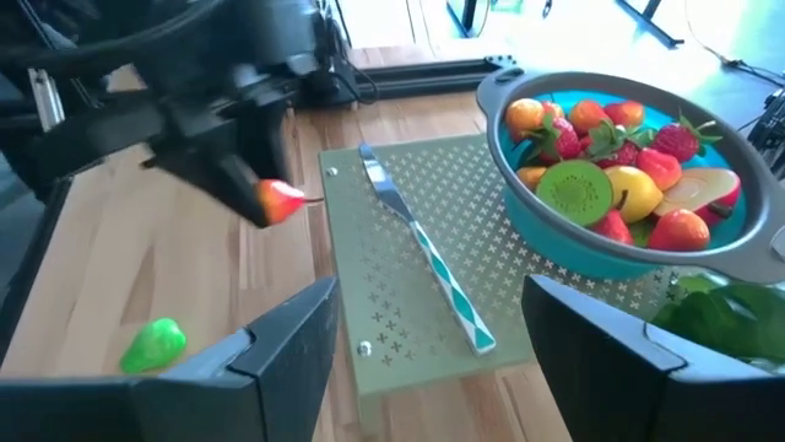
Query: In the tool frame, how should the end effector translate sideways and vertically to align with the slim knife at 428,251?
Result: 0.4 in to the right, 3.0 in down
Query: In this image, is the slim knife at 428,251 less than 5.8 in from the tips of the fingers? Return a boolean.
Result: False
